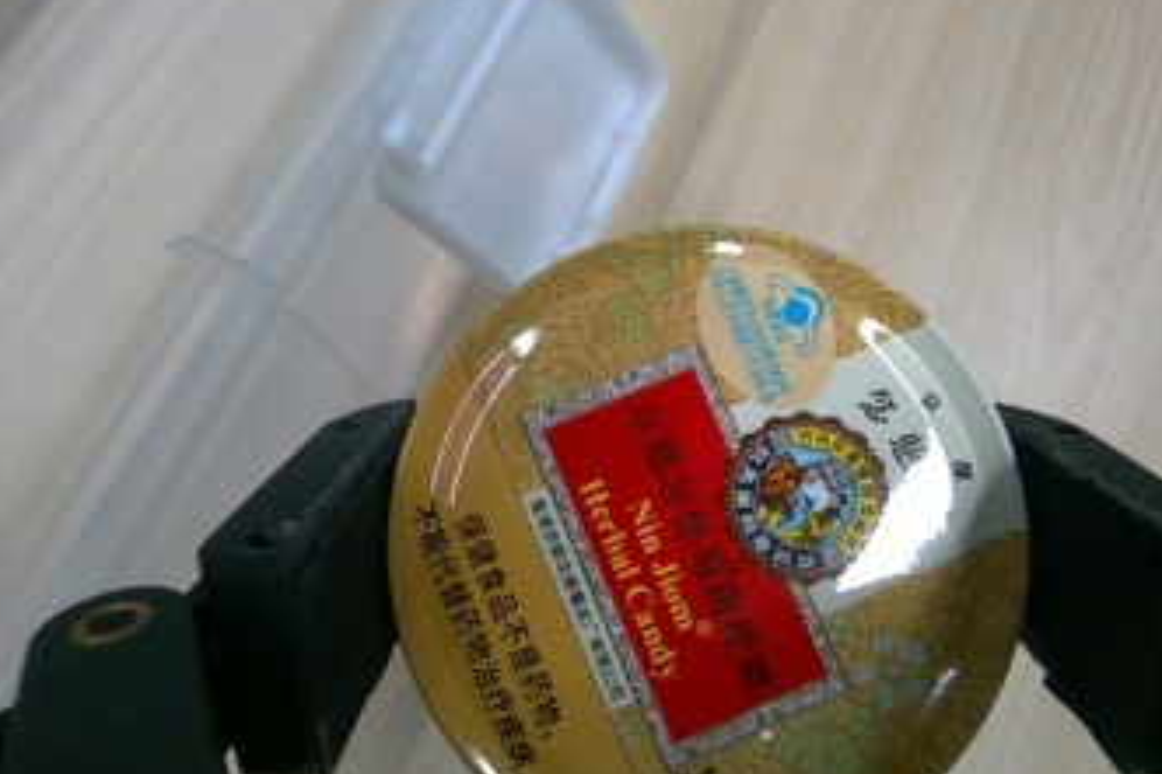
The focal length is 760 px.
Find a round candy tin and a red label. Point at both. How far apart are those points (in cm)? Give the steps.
Round candy tin: at (712, 544), depth ≈ 7.7 cm
Red label: at (712, 614), depth ≈ 7.7 cm
Gap across the image ≈ 0.7 cm
Depth gap = 7.7 - 7.7 = 0.0 cm
Distance = √(gap across the image² + depth gap²) = √(0.7² + 0.0²) = 0.7 cm
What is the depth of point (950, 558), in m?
0.078
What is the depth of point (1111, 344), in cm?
22.8
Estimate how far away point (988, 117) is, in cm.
24.7
